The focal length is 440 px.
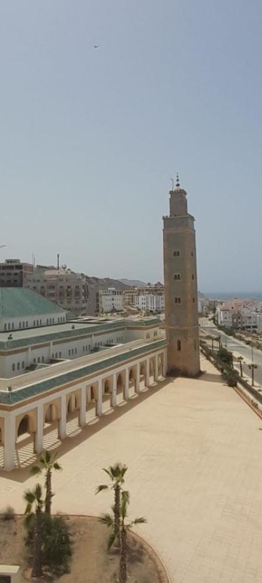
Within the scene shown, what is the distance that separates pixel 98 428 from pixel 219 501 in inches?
520

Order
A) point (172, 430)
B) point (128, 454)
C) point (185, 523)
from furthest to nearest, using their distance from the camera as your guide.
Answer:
point (172, 430) → point (128, 454) → point (185, 523)

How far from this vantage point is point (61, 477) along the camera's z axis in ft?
81.9

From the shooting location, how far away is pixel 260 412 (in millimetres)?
40961

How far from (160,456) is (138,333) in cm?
2706

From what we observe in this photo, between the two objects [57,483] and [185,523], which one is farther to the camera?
[57,483]

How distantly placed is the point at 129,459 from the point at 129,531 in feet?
28.0

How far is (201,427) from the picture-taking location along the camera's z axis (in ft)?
119

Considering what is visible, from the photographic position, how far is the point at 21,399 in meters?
26.0

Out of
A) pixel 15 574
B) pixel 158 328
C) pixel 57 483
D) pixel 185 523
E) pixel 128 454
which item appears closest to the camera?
pixel 15 574

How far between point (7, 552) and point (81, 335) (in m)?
28.1

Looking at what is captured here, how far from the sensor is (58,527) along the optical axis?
1841 centimetres

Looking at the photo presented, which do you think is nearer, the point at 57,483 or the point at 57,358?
the point at 57,483

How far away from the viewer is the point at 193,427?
36.0 m

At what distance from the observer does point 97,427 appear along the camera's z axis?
34562 millimetres

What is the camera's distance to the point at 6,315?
41956mm

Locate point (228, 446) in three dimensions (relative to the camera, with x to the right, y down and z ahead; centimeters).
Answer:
(669, 1089, 3183)

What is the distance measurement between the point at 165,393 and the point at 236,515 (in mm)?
26525

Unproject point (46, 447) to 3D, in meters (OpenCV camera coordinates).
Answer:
(-5.66, 10.39, 29.33)

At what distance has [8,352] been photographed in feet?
109

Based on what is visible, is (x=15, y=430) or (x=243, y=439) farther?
(x=243, y=439)

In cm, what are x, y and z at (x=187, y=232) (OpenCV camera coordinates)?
(700, -730, 5594)

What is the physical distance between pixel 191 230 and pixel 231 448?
103 feet
